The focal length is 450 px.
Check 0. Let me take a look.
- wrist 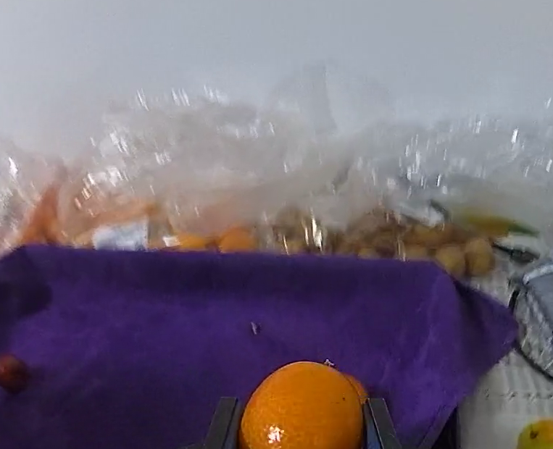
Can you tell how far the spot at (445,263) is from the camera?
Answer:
around 282 millimeters
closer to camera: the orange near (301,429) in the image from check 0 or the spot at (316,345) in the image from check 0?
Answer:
the orange near (301,429) in the image from check 0
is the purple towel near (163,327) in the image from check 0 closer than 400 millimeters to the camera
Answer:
yes
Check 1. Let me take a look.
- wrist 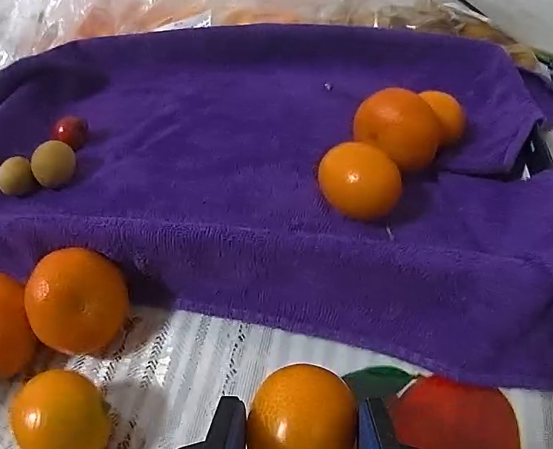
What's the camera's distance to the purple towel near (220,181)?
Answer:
around 218 millimeters
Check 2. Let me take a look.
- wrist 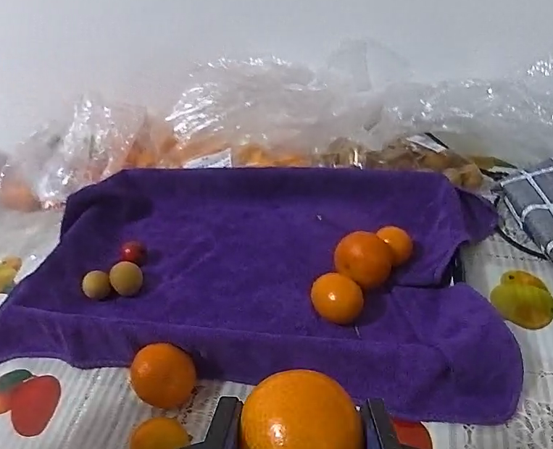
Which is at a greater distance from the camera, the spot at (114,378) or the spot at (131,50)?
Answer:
the spot at (131,50)
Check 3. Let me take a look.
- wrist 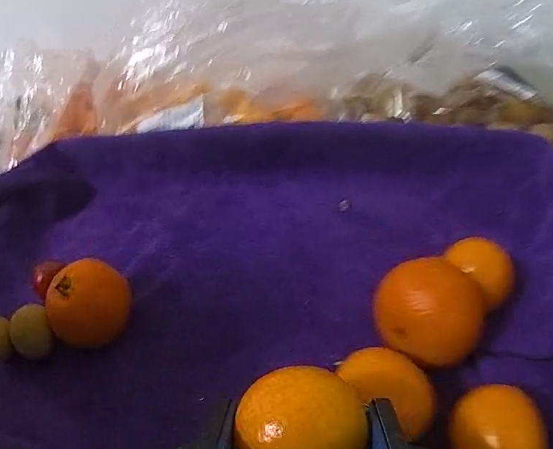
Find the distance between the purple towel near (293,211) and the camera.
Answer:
around 243 millimeters
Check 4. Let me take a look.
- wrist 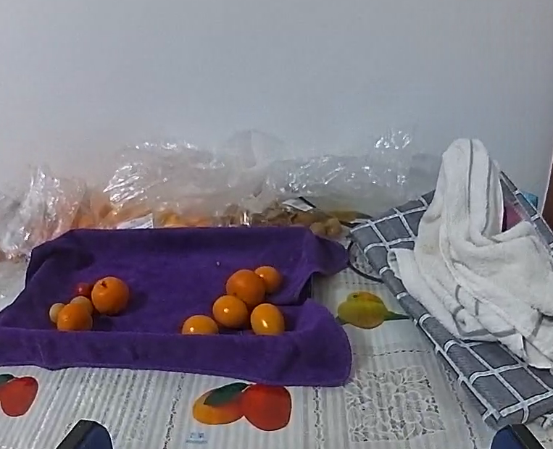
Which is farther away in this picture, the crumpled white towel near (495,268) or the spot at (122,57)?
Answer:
the spot at (122,57)
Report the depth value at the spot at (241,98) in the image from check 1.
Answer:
around 281 millimeters
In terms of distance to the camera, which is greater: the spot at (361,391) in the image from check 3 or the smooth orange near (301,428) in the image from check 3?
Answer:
the spot at (361,391) in the image from check 3
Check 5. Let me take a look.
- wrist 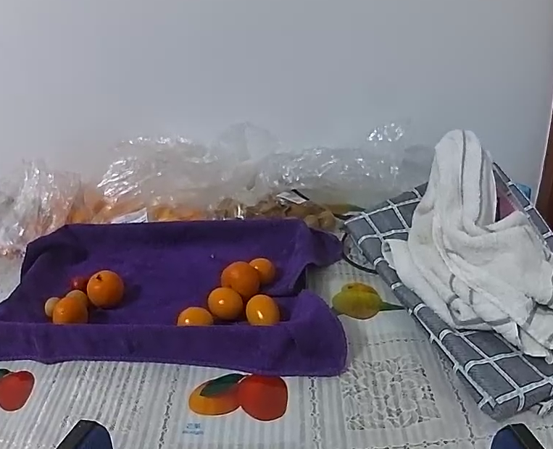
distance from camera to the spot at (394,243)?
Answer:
around 460 millimeters
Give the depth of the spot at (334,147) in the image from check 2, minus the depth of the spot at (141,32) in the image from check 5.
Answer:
-145 millimeters
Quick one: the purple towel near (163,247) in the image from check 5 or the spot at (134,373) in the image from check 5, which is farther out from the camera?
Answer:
the purple towel near (163,247) in the image from check 5
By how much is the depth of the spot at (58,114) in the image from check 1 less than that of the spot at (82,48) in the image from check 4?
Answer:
291 millimeters
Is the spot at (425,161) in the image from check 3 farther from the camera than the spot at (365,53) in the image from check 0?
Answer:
no
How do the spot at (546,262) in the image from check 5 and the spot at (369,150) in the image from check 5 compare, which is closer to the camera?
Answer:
the spot at (546,262) in the image from check 5
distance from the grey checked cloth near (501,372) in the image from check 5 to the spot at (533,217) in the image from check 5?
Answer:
around 234 millimeters
